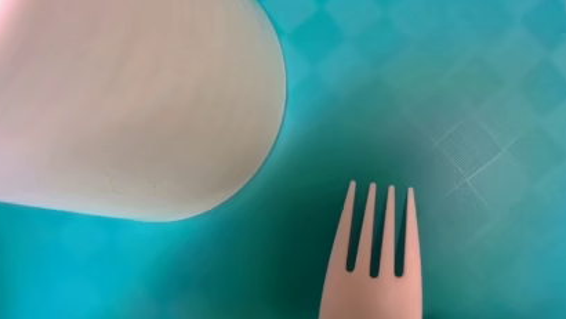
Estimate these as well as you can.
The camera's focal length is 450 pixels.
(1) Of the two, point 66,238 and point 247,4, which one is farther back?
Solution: point 66,238
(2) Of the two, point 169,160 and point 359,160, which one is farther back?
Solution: point 359,160
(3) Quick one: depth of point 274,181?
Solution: 12.6 centimetres
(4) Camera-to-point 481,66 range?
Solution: 11.7 centimetres
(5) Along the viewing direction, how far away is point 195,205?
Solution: 12.0 centimetres
